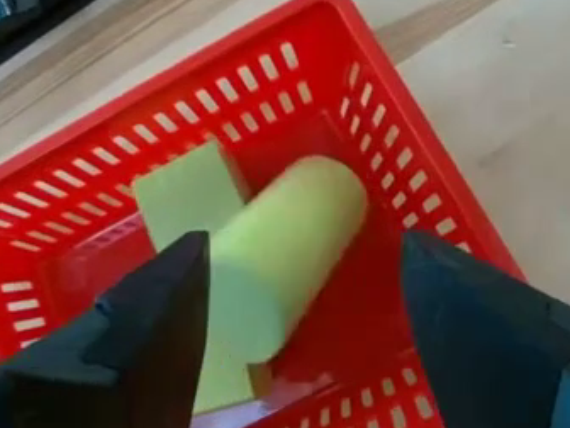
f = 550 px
To bring the flat green block seen at (182, 192) horizontally closer to the light green cylinder seen at (284, 252), is moving it rightward in the image the wrong way?
[A] no
[B] yes
-> A
To find the light green cylinder seen at (284, 252) in the image after spotting the flat green block seen at (182, 192), should I look right or left?
[A] right
[B] left
-> A
